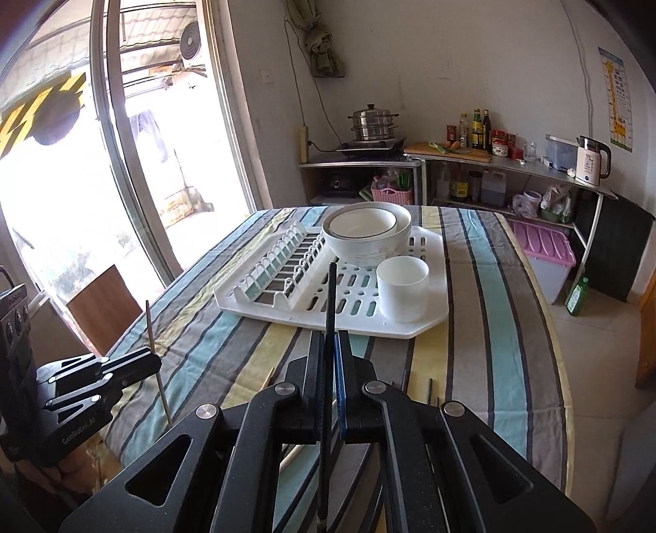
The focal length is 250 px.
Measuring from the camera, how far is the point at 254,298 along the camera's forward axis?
0.411m

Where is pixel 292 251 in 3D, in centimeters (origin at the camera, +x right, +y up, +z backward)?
(-7.0, 5.0, -52.5)

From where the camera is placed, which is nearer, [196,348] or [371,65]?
[196,348]

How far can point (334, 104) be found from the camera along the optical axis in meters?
1.516

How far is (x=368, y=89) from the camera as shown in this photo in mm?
1352

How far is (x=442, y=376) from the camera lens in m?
0.252

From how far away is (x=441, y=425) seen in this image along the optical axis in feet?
0.199

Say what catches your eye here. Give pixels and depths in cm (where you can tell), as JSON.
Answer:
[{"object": "kettle", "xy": [591, 162]}, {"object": "pink-lidded bin", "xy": [545, 250]}, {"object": "black chopstick", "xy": [331, 295]}, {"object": "rack", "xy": [435, 316], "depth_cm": 30.2}]

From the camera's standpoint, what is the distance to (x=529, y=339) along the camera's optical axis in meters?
0.251

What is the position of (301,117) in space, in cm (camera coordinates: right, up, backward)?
(-14.9, 97.6, -133.8)

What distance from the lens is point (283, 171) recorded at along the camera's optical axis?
53.70 inches

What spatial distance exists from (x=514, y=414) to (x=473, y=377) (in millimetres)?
71

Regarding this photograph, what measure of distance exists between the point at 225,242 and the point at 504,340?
2.185ft

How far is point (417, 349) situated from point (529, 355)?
159 millimetres

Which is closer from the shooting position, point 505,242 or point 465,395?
point 465,395

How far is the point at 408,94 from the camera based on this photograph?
1251 millimetres

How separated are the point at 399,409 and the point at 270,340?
299 mm

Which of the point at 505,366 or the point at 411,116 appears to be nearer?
the point at 505,366
